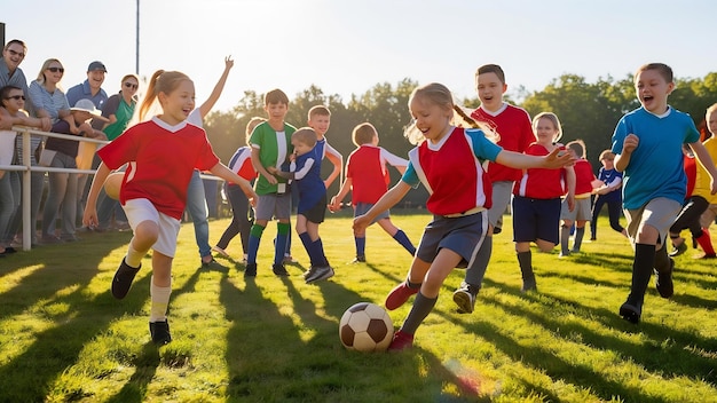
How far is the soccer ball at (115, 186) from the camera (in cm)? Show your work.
Edges: (119, 171), (112, 199)
Real size ≈ 23.3 cm
Size in the image = sqrt((119 - 112)^2 + (199 - 171)^2) = 29 px
Focal length ≈ 640 px
Distance = focal length * real size / size in the image = 640 * 23.3 / 29 = 514.2 cm
